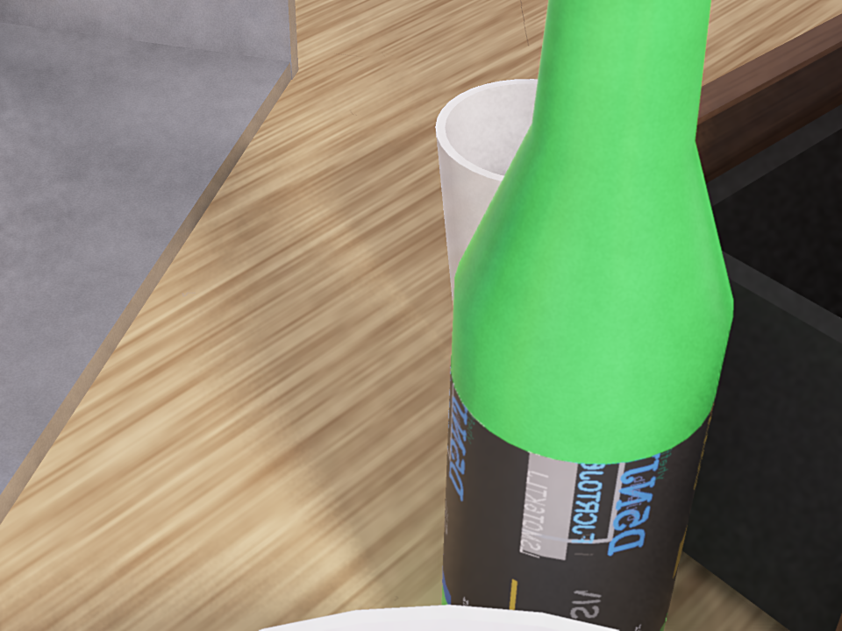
Query: For this image, is the camera closer to the point at column 818, row 567 or not, when compared with the point at column 252, row 118?
Result: Yes.
Query: Figure out whether the point at column 681, row 27 or the point at column 795, row 270 is nearer the camera.
Result: point at column 681, row 27
Query: what's the gap in depth from the point at column 592, row 51 to the point at column 39, row 437
In centimetres, please. Round it. Leave out the unit.
Result: 19
Query: The point at column 818, row 567 to the point at column 39, row 437, how far? In centimetres, please. Round it. Leave out the unit.
Result: 24
